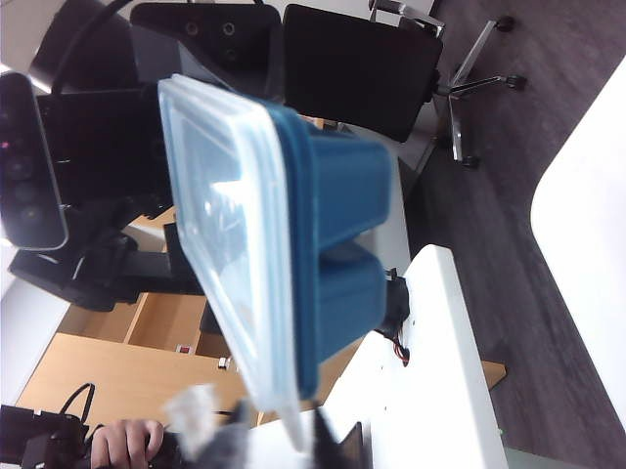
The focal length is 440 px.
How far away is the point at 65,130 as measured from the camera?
0.632 ft

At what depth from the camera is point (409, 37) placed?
1.770 metres

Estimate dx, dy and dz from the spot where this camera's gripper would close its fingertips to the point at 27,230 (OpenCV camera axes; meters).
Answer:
(-0.114, -0.038, 0.093)

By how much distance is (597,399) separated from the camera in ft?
3.714

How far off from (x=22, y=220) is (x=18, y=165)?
0.92 inches

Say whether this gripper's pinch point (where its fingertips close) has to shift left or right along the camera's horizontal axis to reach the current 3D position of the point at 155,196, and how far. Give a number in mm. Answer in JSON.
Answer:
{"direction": "left", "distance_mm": 73}

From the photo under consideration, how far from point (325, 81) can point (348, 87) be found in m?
0.105

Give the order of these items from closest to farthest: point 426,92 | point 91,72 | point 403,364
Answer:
point 91,72 < point 403,364 < point 426,92

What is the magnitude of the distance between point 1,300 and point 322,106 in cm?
234.1

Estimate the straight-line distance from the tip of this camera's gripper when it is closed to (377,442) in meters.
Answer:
0.449

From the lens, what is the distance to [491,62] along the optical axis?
7.041 ft

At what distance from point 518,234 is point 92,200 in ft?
5.392

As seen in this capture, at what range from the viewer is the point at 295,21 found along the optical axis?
168.2cm

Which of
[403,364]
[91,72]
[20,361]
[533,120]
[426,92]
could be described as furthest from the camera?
[20,361]

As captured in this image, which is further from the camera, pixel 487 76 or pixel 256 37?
pixel 487 76

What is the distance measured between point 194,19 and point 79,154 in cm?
7.9

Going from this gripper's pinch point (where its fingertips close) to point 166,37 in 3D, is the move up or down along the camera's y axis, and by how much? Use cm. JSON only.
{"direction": "up", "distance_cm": 11.2}

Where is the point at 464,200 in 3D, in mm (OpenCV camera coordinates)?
(691, -154, 2116)

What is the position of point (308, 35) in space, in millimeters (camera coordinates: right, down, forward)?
(-39, -762, 1721)

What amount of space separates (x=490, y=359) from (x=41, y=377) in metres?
1.946

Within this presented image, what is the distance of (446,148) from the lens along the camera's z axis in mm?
2478

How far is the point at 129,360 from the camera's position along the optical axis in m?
2.145

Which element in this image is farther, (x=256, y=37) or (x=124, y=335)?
(x=124, y=335)

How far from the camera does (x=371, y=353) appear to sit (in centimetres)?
58.9

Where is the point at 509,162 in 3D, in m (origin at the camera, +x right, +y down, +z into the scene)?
(0.766, -0.283, 1.795)

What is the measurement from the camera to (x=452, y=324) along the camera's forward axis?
1.345 feet

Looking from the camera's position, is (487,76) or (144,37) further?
(487,76)
